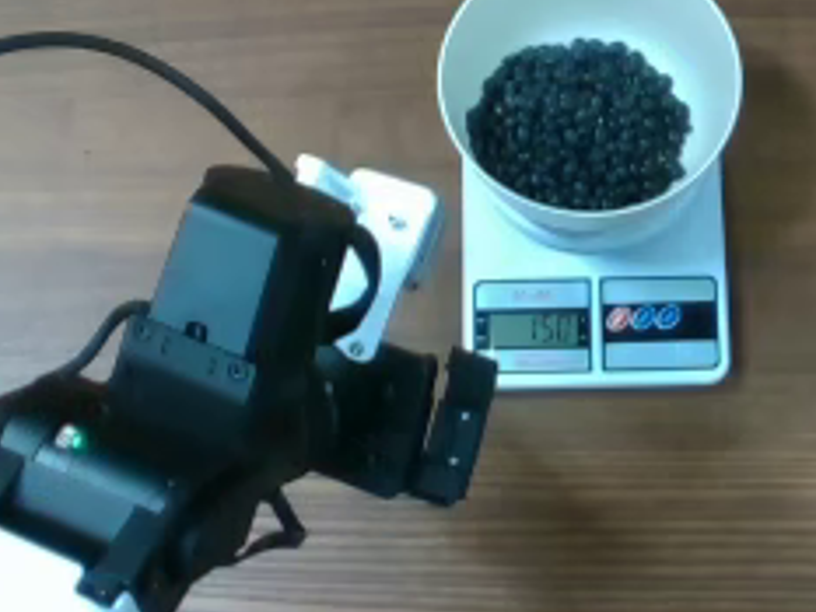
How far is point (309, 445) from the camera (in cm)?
62.3
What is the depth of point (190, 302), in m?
0.547
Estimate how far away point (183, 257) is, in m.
0.545
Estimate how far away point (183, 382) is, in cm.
55.4
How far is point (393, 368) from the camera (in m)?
0.664
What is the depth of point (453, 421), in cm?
68.2
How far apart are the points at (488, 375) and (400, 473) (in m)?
0.056
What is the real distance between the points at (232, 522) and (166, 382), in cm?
5.6
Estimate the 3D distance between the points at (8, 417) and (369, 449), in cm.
19.0
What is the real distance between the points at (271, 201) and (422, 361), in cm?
12.4
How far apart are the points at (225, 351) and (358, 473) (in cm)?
14.3
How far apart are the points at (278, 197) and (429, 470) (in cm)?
16.8
